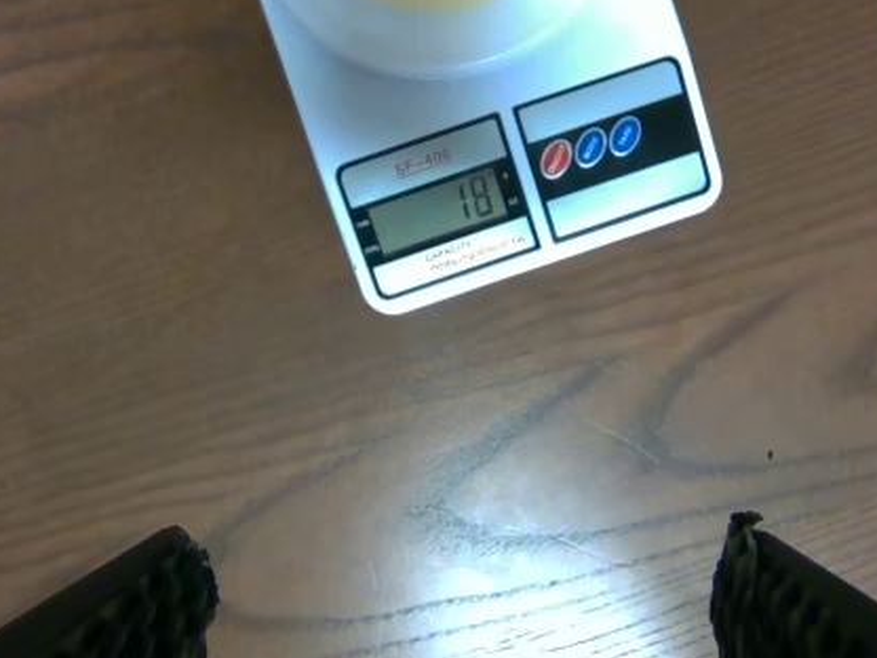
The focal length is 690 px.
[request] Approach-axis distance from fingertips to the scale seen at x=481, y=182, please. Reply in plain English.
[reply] Around 19.7 cm forward.
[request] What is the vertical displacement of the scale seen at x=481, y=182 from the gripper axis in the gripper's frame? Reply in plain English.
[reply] Estimate: 0.6 cm up.
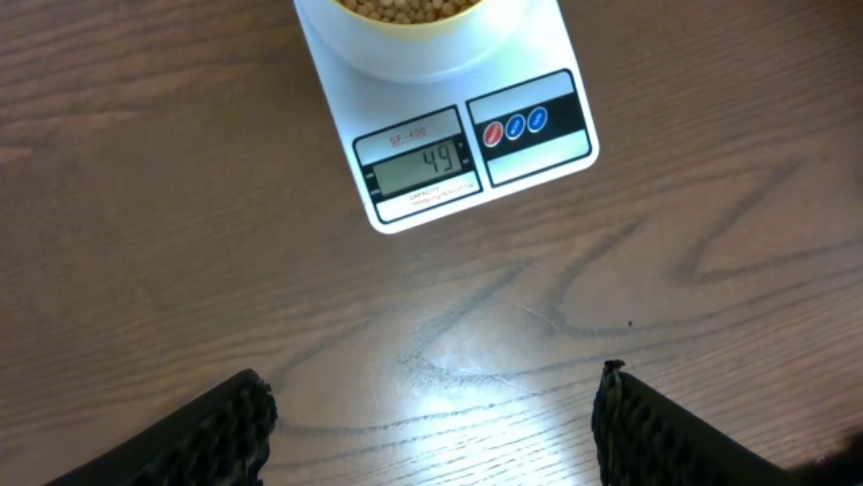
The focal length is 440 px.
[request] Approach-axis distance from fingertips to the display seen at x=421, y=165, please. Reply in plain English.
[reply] Around 19.3 cm forward.
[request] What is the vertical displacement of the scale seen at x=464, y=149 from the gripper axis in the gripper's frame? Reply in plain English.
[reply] Estimate: 0.6 cm up.
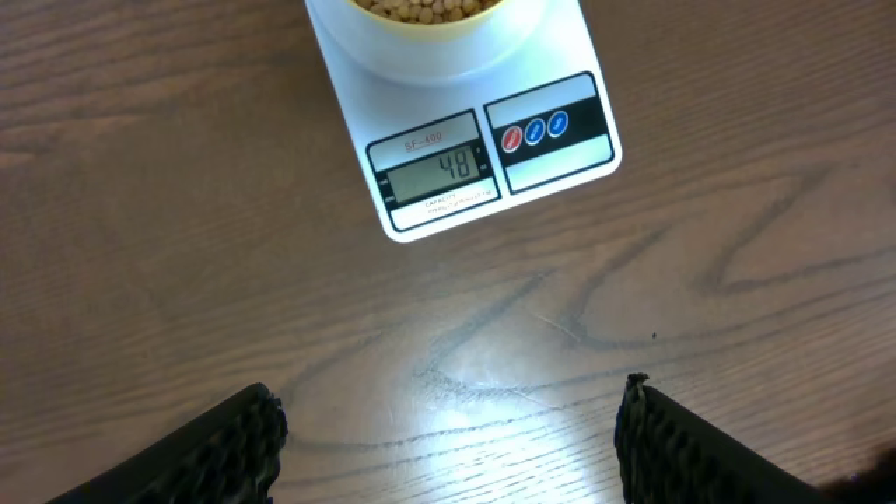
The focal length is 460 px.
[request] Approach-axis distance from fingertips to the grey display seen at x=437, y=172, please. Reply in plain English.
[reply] Around 19.2 cm forward.
